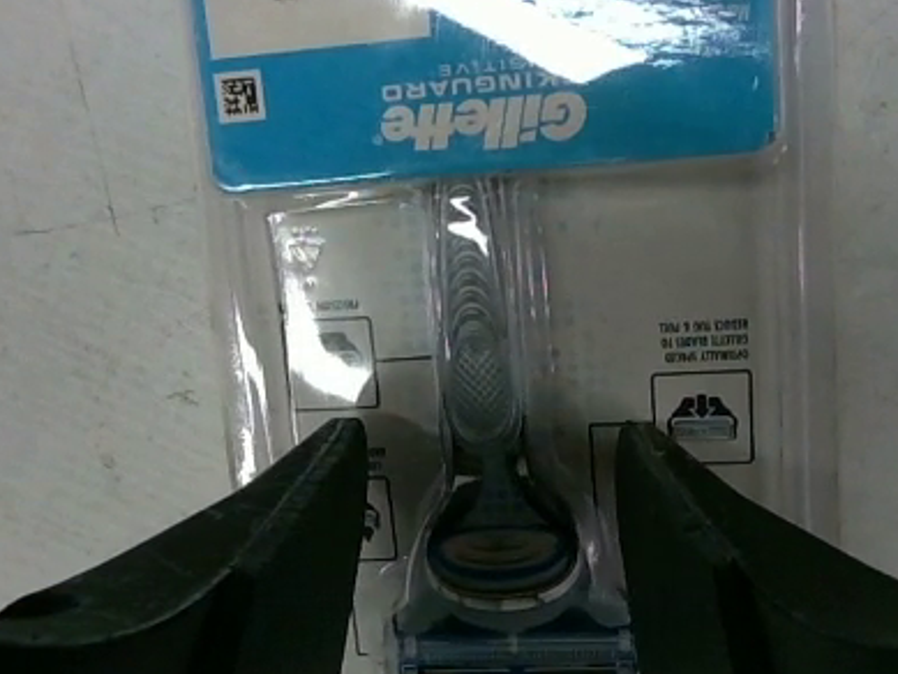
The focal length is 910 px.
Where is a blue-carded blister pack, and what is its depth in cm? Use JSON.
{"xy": [509, 3], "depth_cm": 12.2}
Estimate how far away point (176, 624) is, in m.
0.067
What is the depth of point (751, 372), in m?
0.149
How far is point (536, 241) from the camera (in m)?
0.150
